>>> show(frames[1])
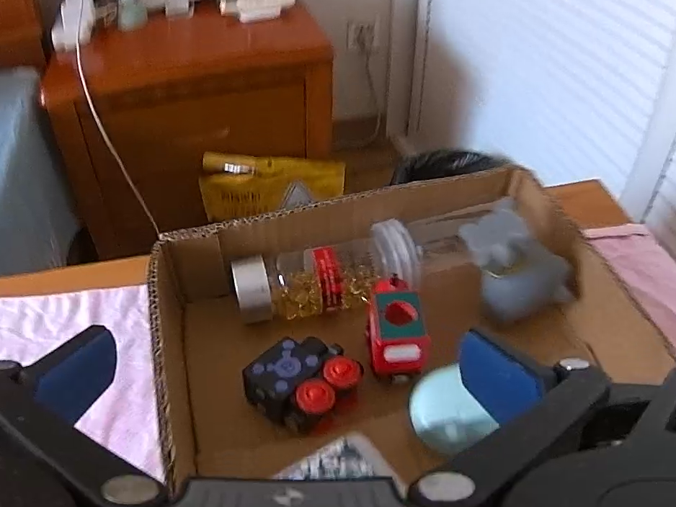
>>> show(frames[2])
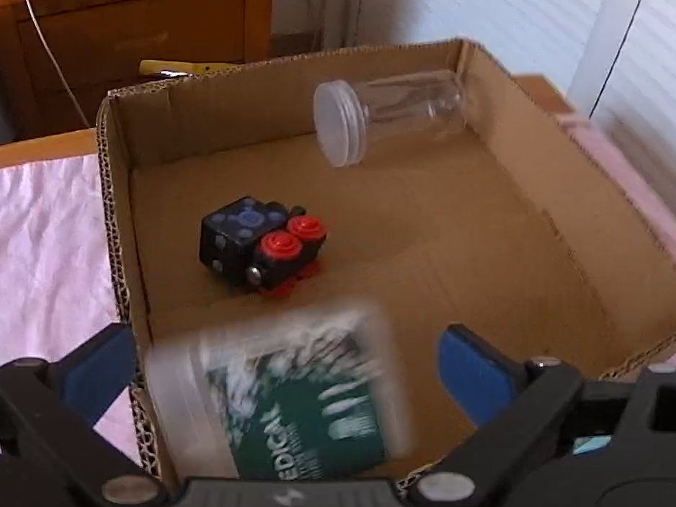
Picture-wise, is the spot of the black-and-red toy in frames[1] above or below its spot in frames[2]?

below

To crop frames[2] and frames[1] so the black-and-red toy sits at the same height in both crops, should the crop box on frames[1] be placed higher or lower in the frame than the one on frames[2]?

lower

